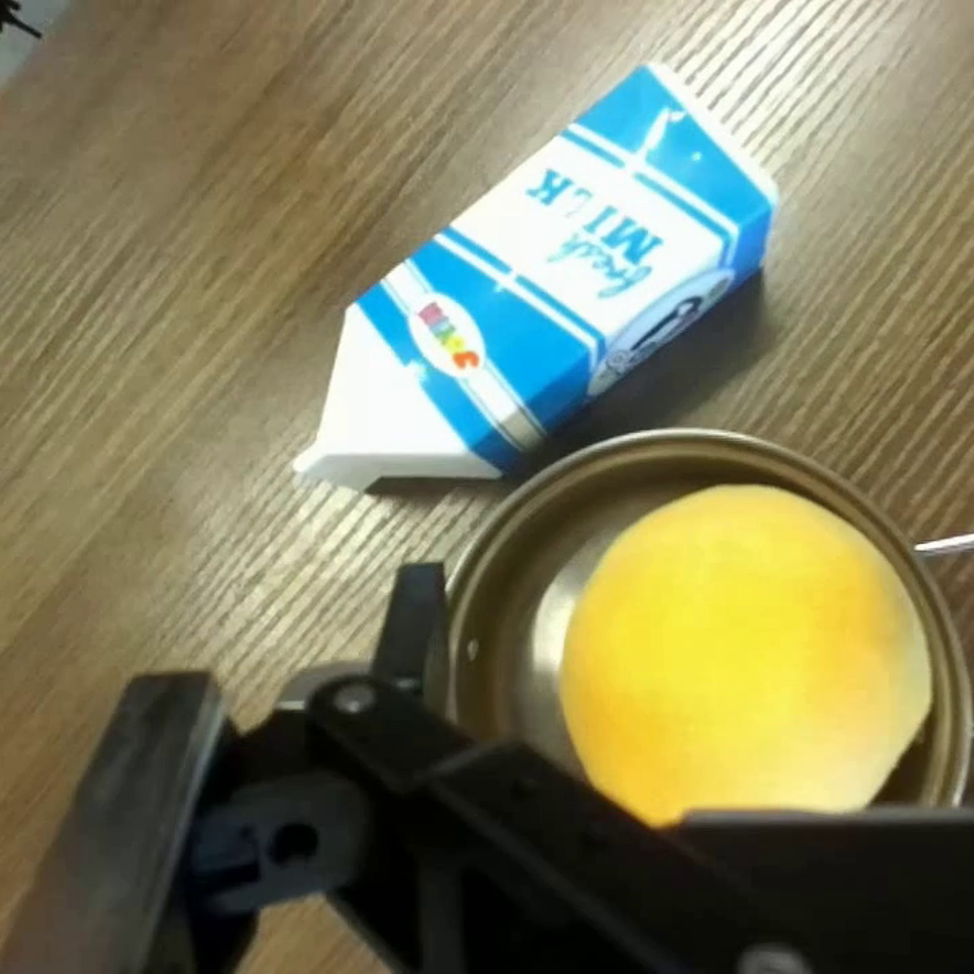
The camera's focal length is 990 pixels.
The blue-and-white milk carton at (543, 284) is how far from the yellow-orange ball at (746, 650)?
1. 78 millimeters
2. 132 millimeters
1.
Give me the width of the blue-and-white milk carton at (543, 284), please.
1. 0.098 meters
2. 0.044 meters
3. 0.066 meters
2.
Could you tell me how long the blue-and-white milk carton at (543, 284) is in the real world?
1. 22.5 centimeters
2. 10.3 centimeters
2.
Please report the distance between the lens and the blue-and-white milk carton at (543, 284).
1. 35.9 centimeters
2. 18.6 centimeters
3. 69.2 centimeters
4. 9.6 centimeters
2.
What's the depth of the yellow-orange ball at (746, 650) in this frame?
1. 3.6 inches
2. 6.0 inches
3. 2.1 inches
2.
